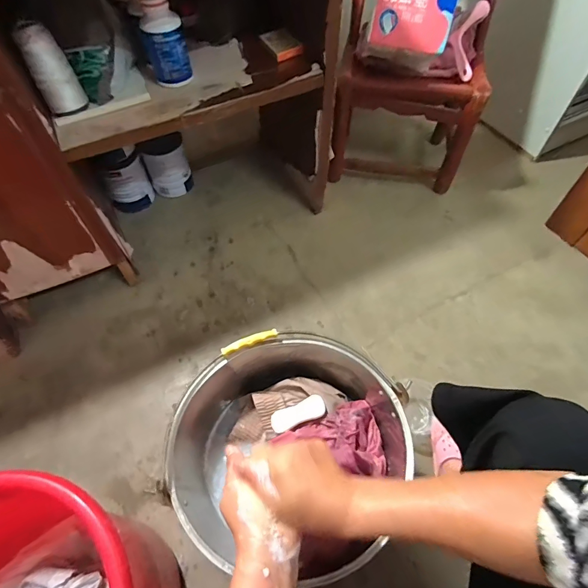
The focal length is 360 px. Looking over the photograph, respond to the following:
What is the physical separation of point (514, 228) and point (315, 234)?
1.826 feet

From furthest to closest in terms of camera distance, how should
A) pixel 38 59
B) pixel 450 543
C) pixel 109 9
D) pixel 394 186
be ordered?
pixel 394 186 > pixel 109 9 > pixel 38 59 > pixel 450 543

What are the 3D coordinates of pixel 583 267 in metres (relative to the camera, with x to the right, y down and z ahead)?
(0.739, -0.065, 0.941)

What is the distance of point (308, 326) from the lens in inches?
35.01

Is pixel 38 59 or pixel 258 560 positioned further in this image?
pixel 38 59

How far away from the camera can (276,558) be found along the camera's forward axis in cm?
30.3

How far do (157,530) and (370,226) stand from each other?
89.7cm

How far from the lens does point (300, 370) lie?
0.652 m

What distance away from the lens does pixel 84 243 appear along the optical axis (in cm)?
78.2

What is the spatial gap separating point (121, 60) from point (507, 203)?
1.050 m

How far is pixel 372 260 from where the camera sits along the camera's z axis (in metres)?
1.021

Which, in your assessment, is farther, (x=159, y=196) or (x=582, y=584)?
(x=159, y=196)

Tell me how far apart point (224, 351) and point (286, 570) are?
311 mm

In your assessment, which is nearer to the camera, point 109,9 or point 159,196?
point 109,9

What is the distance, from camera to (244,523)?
1.046ft

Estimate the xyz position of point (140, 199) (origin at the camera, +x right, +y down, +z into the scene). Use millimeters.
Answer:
(-462, -280, 1110)

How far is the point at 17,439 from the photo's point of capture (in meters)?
0.741

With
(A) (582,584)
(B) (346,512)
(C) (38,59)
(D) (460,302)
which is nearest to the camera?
(A) (582,584)

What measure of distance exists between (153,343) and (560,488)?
834 mm

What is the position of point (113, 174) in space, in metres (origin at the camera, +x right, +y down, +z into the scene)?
(-0.485, -0.319, 0.993)

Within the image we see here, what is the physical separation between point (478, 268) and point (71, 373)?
1.074 metres

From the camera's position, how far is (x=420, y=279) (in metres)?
0.994

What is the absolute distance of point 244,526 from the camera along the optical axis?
31.8cm
